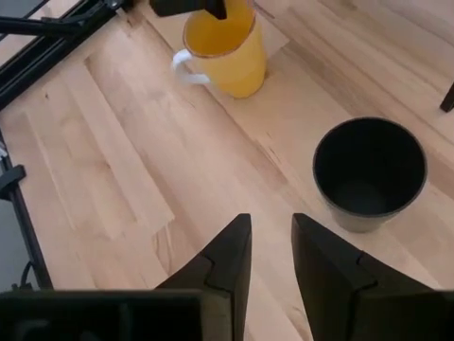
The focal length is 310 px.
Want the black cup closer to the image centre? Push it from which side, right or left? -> Right
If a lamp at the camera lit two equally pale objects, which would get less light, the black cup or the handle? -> The handle
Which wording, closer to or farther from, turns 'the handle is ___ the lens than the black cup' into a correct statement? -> Farther from
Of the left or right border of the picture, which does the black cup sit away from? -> Left
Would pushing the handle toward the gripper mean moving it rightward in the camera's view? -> Yes
